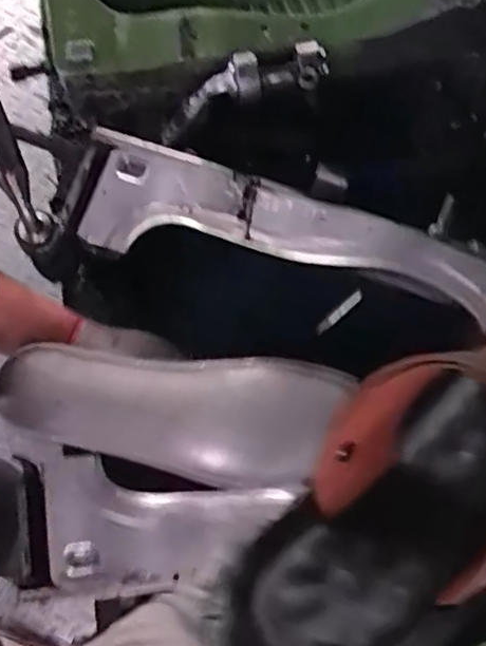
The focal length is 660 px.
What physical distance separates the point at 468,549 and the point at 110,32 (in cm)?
47.6

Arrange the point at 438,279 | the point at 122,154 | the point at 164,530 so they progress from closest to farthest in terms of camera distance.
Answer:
the point at 164,530
the point at 438,279
the point at 122,154

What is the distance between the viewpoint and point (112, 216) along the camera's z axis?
521 millimetres

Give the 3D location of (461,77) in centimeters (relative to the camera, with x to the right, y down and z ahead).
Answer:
(22.3, -24.5, 70.5)

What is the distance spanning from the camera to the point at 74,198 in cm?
54.3

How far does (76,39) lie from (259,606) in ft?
1.511

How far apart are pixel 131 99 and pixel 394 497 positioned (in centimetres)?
41.7

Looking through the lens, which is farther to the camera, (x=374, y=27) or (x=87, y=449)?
(x=374, y=27)

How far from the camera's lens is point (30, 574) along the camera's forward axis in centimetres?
44.3

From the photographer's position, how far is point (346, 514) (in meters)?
0.318

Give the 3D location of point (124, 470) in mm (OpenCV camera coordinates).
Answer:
(-82, 104, 451)

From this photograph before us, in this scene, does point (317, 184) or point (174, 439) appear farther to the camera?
point (317, 184)

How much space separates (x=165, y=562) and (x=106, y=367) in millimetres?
141

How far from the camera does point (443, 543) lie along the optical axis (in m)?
0.294

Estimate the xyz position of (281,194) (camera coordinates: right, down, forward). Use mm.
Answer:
(29, -94, 517)

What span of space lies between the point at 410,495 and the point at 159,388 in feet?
0.686

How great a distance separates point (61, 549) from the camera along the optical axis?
439 mm

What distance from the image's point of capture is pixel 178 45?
555mm

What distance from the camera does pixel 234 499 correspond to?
0.437 metres

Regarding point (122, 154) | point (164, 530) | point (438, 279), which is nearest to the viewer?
point (164, 530)

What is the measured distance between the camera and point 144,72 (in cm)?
56.0

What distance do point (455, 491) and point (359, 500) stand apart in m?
0.047
